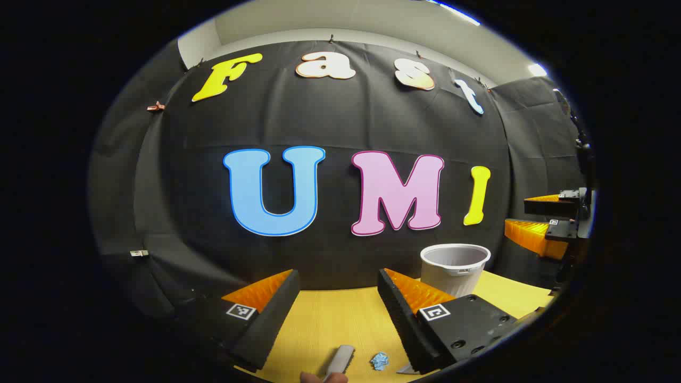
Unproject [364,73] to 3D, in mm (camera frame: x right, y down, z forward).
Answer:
(94, -545, 510)

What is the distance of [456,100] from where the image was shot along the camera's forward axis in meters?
0.577

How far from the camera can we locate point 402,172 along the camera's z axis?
542 millimetres

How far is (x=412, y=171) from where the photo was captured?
548mm

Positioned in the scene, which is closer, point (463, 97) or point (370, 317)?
point (370, 317)

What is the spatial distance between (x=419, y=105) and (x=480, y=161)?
42.1cm

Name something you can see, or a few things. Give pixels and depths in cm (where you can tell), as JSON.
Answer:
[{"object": "yellow desktop", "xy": [330, 319], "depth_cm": 42.0}, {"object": "white ribbed garbage bin", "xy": [454, 266]}, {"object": "grey handle", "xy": [340, 361]}]

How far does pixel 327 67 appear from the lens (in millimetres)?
503

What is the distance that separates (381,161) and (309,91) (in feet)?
1.268

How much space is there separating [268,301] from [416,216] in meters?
0.573

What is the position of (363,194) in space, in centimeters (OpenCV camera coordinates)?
(7.3, -0.1, 53.5)

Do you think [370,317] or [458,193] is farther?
[458,193]

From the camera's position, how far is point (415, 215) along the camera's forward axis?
0.560 m

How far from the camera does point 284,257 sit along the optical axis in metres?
0.525

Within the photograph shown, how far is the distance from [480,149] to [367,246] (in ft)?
2.433

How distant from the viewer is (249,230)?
489 millimetres

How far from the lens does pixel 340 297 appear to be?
560 millimetres
